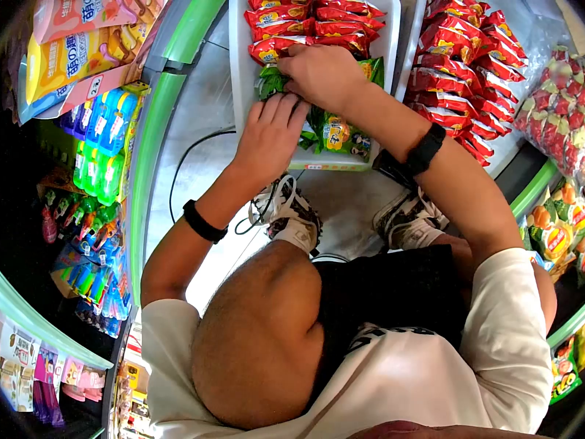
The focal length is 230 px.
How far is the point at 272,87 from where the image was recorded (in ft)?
0.995

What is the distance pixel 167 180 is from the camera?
514 mm

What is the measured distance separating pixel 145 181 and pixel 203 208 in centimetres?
15.0

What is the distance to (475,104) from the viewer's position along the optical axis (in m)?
0.230

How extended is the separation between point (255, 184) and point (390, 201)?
385mm

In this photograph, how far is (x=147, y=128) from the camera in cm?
26.5

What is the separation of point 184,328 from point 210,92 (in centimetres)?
41.7

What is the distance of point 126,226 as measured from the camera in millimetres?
378

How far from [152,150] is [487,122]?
556mm

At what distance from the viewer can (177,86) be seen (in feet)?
0.805

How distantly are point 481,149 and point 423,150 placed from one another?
0.702 feet

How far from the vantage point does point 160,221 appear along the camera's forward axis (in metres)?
0.593

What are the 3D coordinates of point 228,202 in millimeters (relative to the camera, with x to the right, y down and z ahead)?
(-95, -25, 324)

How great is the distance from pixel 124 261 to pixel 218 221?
36.6 centimetres

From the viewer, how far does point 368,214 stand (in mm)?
587

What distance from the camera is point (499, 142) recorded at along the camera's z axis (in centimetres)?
39.9

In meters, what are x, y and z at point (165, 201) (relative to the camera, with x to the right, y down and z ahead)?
(-0.356, -0.049, 0.555)

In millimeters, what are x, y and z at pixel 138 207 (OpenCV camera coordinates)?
(-311, -23, 376)
